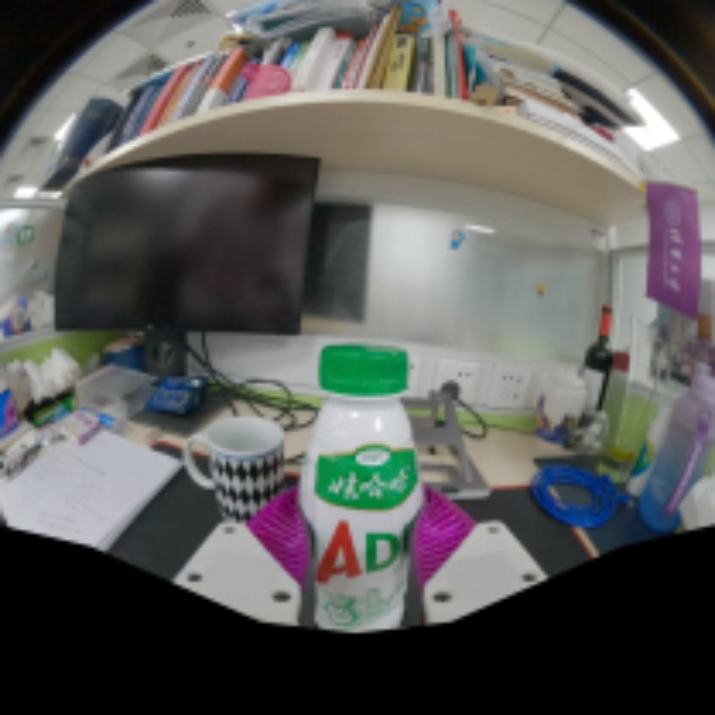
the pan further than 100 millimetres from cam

I don't see a pan.

Give a pixel on a big dark monitor, and its distance along the optical axis in mm.

x=189, y=241, 423 millimetres

Locate the white green-capped bottle with one point.

x=364, y=477

How far apart, point to point, are the spot at x=487, y=176 and the spot at x=227, y=265? Tell me briefly.

Best guess: 483 millimetres.

Can you see the checkered mug?

Yes

Locate the shelf with one point.

x=350, y=135

Report the depth value at the spot at x=193, y=497. Tell me briefly.

About 281 millimetres from the camera.

